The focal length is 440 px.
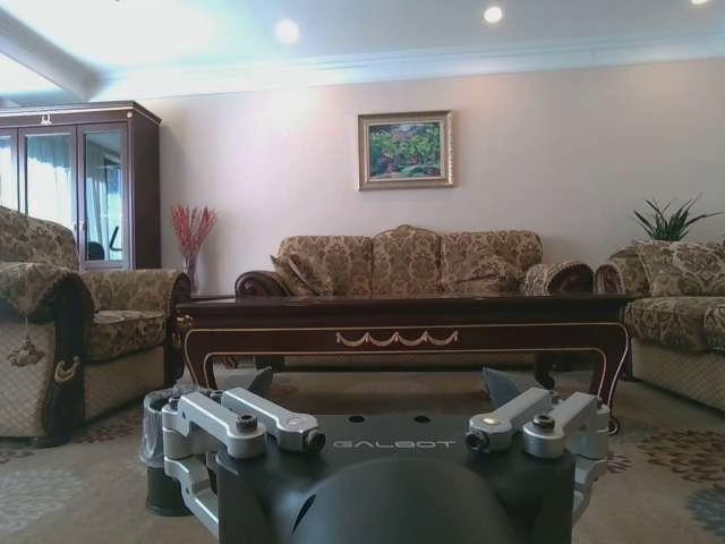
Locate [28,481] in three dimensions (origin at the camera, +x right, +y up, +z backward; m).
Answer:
(-0.993, -0.623, -1.329)

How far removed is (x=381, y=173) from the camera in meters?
3.780

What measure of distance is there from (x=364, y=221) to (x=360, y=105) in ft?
3.282

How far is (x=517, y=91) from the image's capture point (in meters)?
3.685

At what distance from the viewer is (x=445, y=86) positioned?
3741 mm

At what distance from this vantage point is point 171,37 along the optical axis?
346.5 cm

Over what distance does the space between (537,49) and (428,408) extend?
10.597 feet

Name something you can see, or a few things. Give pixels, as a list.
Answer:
- trash bin [160,455]

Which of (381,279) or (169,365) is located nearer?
(169,365)

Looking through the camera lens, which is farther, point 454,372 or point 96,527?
point 454,372

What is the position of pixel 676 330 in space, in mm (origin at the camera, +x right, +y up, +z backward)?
(1352, -232, -1852)

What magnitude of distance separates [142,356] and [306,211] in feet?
6.653

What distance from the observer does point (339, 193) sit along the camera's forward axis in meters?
3.817

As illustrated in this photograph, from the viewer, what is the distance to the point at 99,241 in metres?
3.657

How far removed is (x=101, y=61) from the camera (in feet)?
12.431

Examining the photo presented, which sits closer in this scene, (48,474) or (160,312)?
(48,474)

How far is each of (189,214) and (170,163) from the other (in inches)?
22.81

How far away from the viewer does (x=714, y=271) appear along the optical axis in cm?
215.5
